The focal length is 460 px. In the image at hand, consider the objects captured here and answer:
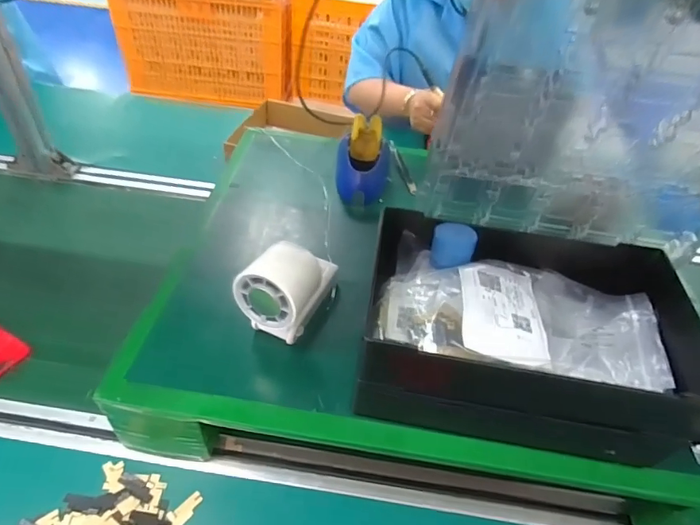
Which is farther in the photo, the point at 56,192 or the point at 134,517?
the point at 56,192

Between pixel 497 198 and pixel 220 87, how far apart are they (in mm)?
1652

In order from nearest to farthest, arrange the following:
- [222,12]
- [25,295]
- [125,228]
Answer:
[25,295]
[125,228]
[222,12]

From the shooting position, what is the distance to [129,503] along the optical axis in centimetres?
41.3

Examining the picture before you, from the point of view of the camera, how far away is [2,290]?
766 mm

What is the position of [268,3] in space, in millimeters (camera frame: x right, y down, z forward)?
(-278, -875, 1569)

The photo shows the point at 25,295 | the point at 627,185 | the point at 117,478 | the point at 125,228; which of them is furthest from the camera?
the point at 125,228

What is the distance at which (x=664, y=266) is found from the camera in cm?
40.5

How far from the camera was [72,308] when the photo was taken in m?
0.854

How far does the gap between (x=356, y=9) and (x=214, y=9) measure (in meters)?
0.494

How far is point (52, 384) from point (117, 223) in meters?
0.326

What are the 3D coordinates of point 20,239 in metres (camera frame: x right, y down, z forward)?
(-0.596, -0.041, 0.796)

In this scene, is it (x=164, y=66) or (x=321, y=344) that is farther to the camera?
(x=164, y=66)

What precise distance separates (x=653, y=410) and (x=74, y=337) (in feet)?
3.023

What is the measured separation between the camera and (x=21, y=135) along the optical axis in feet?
2.305

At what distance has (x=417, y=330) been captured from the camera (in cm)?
36.5

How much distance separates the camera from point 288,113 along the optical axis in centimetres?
95.6

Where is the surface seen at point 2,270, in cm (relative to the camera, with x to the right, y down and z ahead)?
(-60.2, 1.3, 76.1)

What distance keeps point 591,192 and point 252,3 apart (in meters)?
1.543

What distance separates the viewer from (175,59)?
5.544ft

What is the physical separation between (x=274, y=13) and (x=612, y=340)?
63.41 inches

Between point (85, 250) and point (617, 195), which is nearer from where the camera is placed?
point (617, 195)

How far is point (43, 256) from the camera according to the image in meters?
0.809
